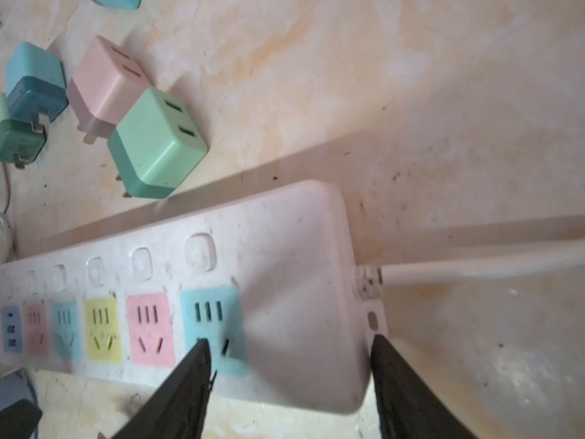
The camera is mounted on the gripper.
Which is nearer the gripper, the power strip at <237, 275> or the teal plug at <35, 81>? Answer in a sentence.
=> Go with the power strip.
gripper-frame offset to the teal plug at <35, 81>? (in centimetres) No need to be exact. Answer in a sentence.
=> The hand-frame displacement from the fingertips to the teal plug at <35, 81> is 20 cm left, 9 cm up and 16 cm forward.
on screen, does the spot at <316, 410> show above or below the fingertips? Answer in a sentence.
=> In the image, the spot at <316, 410> is below the fingertips.
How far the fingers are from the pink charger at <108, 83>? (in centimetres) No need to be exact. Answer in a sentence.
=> The fingertips are 17 cm from the pink charger at <108, 83>.
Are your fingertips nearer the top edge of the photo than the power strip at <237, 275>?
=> No.
